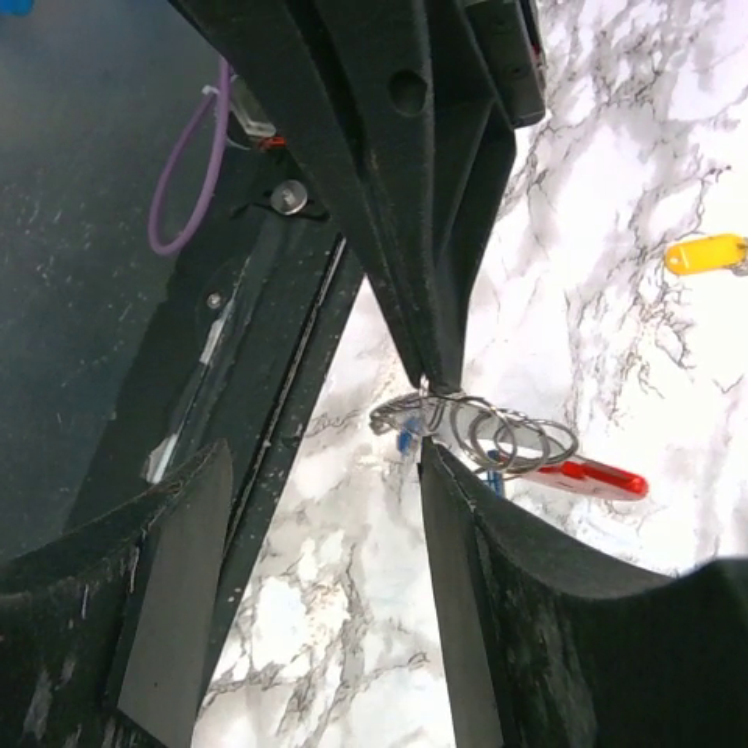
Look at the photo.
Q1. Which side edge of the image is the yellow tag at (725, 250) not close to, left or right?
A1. Left

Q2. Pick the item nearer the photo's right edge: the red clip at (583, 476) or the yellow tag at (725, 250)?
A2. The yellow tag

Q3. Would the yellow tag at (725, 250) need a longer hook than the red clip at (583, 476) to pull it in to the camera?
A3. Yes

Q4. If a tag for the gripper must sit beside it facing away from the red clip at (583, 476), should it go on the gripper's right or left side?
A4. Left

